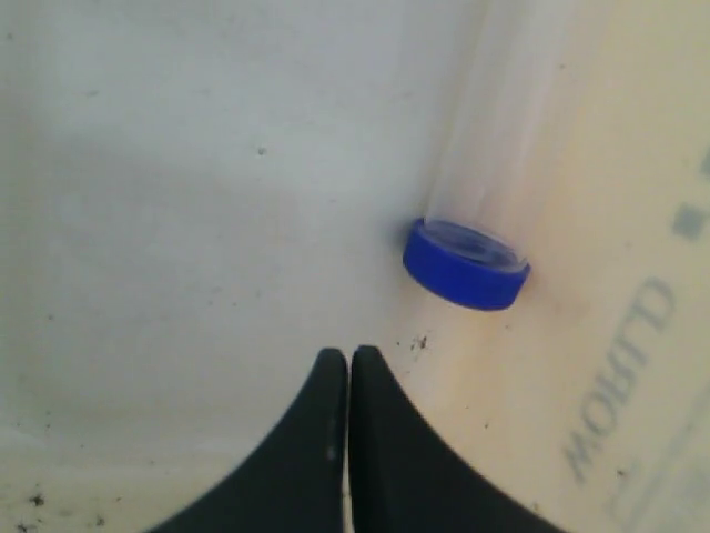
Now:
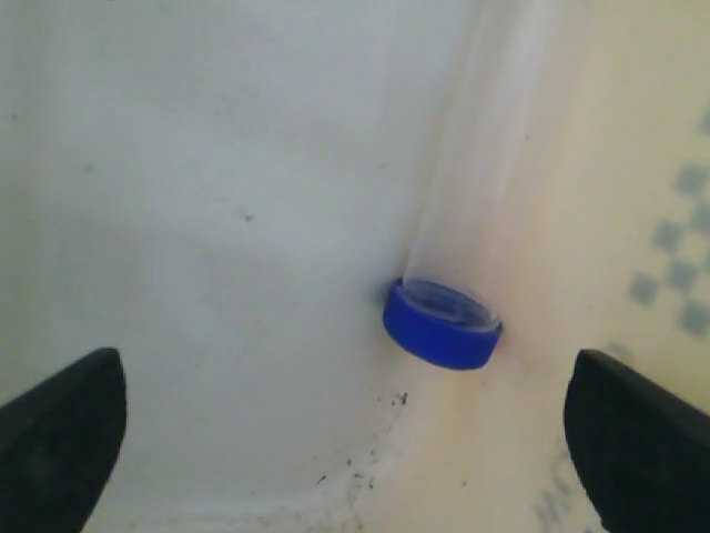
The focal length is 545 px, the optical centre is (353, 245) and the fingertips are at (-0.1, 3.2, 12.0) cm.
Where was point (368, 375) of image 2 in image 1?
[387, 317]
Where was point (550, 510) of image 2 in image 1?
[580, 450]
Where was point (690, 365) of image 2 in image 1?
out of view
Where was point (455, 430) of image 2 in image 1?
[477, 373]
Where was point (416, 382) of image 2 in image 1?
[438, 324]
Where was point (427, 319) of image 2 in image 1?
[451, 258]
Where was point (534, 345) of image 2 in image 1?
[563, 286]
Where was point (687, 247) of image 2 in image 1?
out of view
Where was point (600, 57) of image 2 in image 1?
out of view
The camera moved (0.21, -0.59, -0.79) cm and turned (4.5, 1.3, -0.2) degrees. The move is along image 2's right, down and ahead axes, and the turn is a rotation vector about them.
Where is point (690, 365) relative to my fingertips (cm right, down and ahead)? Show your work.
Match in image 1: out of view, so can't triangulate
Depth by eye ≈ 11.7 cm
Right of the camera = (x - centre x) * depth / focal length = (690 - 353) * 11.7 / 545 = 7.2 cm
Down from the camera = (y - centre y) * depth / focal length = (365 - 245) * 11.7 / 545 = 2.6 cm
From the fingertips = (right, down, depth) - fingertips = (7.2, 2.6, 11.7) - (-0.1, 3.2, 12.0) = (7.3, -0.6, -0.3) cm
If I closed now, would that point be between the fingertips? no
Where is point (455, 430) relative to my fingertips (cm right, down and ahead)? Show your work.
Match in image 1: (477, 373)
Lens distortion: small
With the camera's turn undone = (477, 373) rotated by (-4.5, -1.3, 0.2) degrees = (466, 419)
Disparity in x = 466 - 455 = 11 px
Pixels from centre = 466 - 353 = 113 px
Depth = (focal length * move right - pixels from centre * move ahead) / disparity = (545 * 0.21 - 113 * (-0.79)) / 11 = (114.45 - (-89.27)) / 11 = 203.72 / 11 = 18.5 cm
Right of the camera = (x - centre x) * depth / focal length = (455 - 353) * 18.5 / 545 = 3.5 cm
Down from the camera = (y - centre y) * depth / focal length = (430 - 245) * 18.5 / 545 = 6.3 cm
From the fingertips = (right, down, depth) - fingertips = (3.5, 6.3, 18.5) - (-0.1, 3.2, 12.0) = (3.6, 3.1, 6.5) cm
If I closed now, would that point be between the fingertips? no
